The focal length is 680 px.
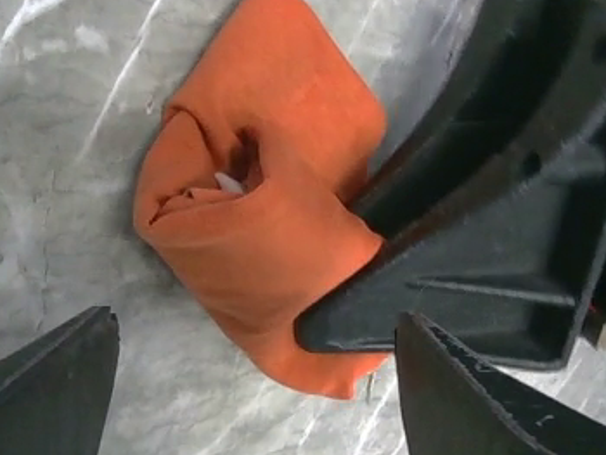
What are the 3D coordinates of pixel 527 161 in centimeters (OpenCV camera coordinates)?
(5.9, -1.7, 18.0)

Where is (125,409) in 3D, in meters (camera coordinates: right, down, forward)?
(-0.053, 0.054, 0.199)

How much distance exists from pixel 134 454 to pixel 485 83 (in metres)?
0.157

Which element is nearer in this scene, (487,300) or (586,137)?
(586,137)

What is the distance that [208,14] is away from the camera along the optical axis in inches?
7.41

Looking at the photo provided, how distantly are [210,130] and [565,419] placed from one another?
0.401ft

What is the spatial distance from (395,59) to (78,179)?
124 millimetres

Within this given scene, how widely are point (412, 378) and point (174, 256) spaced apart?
6.7cm

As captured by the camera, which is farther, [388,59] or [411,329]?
[388,59]

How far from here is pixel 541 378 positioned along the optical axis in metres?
0.386

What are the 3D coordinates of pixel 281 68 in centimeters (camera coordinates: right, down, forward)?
(-0.6, -4.6, 19.6)

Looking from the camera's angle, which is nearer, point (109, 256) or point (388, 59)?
point (109, 256)

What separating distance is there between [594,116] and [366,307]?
76mm

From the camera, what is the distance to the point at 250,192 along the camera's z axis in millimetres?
163

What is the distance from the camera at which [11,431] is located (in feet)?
0.297

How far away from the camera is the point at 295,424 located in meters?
0.252

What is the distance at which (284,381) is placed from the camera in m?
0.196

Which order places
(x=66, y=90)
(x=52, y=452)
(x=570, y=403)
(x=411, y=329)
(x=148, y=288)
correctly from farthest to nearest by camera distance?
(x=570, y=403)
(x=148, y=288)
(x=66, y=90)
(x=411, y=329)
(x=52, y=452)

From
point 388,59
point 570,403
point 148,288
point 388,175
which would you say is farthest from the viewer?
point 570,403

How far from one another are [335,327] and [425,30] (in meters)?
0.122

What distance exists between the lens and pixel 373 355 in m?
0.206

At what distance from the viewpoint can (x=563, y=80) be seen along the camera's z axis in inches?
6.99

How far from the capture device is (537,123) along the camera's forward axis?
0.593 feet
